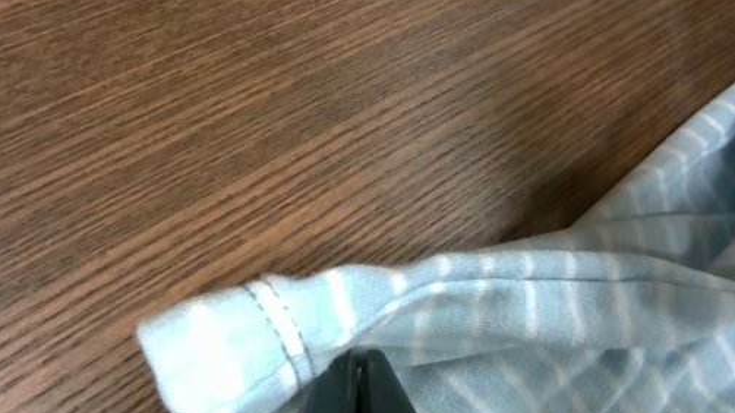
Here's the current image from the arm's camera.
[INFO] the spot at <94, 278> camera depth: 9 centimetres
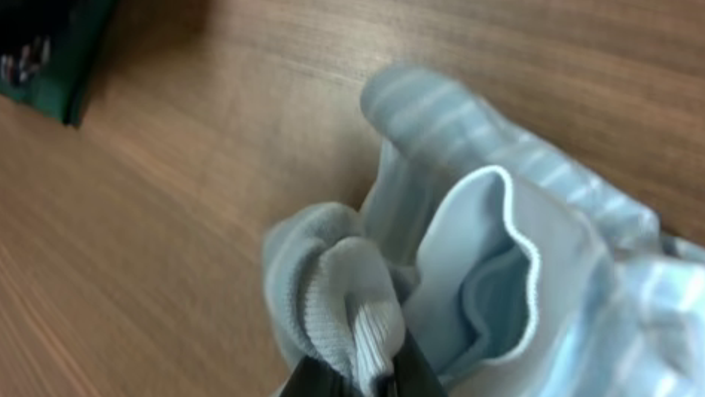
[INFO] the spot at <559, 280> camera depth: 13 centimetres
